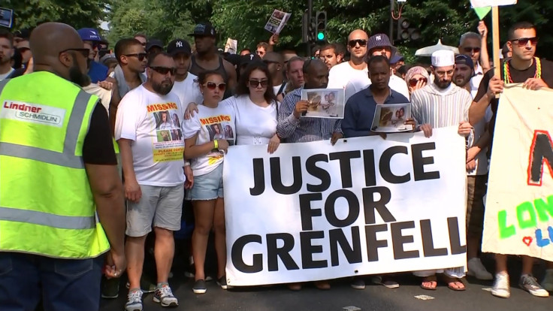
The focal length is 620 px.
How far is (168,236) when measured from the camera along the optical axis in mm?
5188

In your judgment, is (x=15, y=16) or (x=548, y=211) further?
(x=15, y=16)

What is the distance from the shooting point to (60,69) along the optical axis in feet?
9.41

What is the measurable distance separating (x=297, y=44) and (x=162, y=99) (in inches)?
756

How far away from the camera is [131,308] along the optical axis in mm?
4867

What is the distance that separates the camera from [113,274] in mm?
3186

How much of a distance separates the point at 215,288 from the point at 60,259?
2.85 meters

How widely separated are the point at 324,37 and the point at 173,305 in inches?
507

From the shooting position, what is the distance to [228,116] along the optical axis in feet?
18.0

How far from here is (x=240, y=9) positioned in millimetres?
25875

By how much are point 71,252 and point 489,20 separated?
51.5 ft

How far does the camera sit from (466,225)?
602 cm

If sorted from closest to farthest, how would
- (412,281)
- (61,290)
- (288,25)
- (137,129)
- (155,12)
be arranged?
1. (61,290)
2. (137,129)
3. (412,281)
4. (288,25)
5. (155,12)

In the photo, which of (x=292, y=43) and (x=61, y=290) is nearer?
(x=61, y=290)

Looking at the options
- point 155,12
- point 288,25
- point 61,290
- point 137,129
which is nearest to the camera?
point 61,290

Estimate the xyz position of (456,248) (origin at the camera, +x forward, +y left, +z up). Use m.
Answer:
(5.58, -1.61, -0.83)

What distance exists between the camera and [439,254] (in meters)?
5.57

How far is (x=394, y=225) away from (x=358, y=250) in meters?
0.40

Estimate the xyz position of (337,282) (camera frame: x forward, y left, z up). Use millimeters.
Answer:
(5734, -564, -1165)

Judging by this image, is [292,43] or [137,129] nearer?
[137,129]

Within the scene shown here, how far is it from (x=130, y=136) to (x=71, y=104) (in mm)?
1986

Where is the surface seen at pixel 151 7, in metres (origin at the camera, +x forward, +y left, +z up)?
(48.47, 9.73, 11.49)

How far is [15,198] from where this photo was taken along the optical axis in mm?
2781
